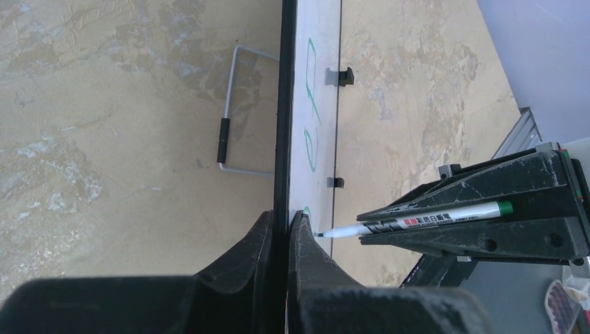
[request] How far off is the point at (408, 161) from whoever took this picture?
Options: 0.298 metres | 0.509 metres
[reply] 0.509 metres
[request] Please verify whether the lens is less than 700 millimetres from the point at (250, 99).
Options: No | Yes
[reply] Yes
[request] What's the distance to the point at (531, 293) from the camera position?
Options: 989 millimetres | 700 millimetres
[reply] 700 millimetres
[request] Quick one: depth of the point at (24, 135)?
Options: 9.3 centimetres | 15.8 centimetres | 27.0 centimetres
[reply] 27.0 centimetres
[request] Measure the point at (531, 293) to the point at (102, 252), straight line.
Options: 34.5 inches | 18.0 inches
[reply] 34.5 inches
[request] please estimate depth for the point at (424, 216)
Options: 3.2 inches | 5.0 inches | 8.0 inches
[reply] 8.0 inches
